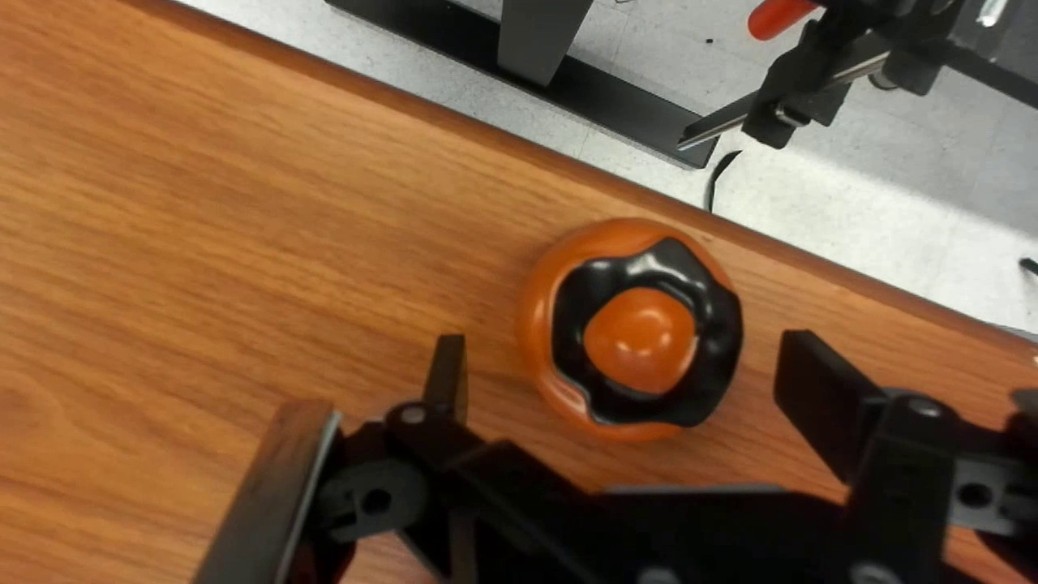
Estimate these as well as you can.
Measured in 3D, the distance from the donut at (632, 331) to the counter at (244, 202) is 0.124 m.
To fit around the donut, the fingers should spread 0.067 m.
